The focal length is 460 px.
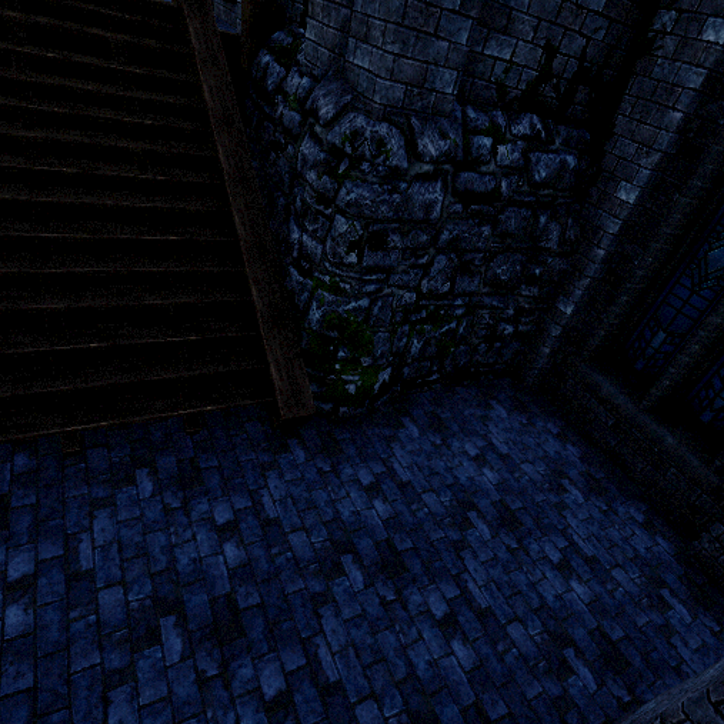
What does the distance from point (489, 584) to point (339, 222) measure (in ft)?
12.3

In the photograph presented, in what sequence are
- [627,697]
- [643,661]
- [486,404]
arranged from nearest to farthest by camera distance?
[627,697]
[643,661]
[486,404]

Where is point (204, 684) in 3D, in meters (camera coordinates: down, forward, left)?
(2.28, 3.12, 1.10)

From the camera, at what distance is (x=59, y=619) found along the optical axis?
130 inches

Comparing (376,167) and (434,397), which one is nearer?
(376,167)

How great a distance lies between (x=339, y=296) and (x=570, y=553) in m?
3.66

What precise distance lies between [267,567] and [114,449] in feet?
6.48

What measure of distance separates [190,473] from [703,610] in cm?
538

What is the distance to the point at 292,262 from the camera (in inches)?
205

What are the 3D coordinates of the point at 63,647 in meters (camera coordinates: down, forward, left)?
(2.00, 3.16, 2.07)

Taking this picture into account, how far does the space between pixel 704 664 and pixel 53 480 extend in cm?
619

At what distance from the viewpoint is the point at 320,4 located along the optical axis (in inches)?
194

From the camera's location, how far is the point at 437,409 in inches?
239

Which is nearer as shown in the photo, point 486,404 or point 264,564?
point 264,564

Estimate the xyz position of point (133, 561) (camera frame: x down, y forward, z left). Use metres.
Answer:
(1.64, 3.72, 1.86)

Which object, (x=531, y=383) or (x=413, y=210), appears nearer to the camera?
(x=413, y=210)

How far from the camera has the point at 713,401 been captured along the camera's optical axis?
16.7ft

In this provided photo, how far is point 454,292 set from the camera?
5581mm

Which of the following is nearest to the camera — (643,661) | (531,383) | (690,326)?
(643,661)

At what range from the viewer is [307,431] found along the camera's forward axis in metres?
5.27

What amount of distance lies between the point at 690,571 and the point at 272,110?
23.5 ft

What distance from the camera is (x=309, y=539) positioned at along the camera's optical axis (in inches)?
164

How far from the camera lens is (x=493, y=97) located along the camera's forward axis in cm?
492
